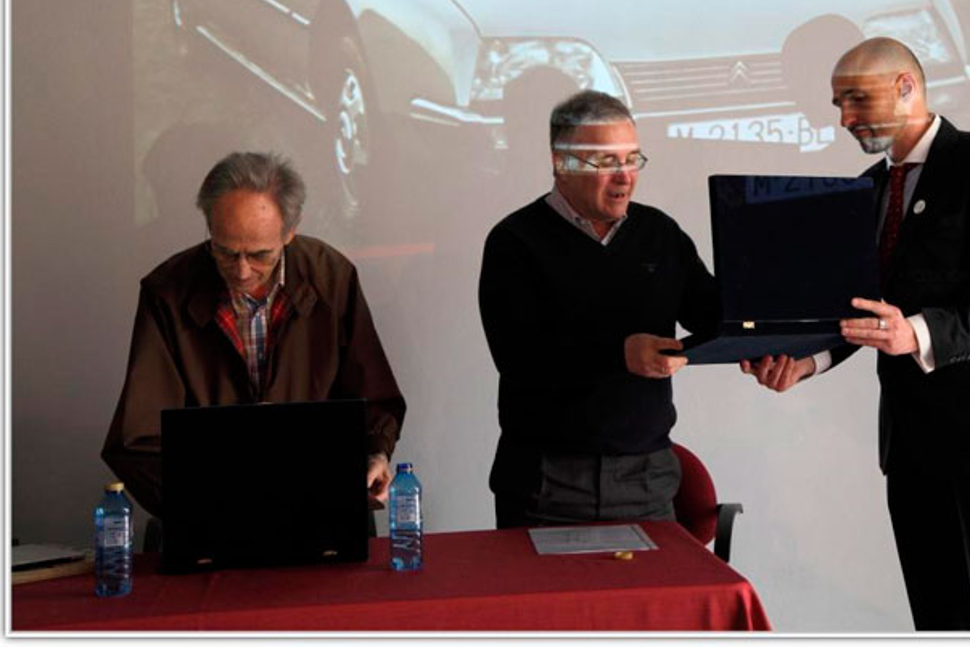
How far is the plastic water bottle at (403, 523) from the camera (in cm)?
251.6
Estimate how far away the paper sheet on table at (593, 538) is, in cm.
270.3
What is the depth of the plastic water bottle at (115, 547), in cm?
240.0
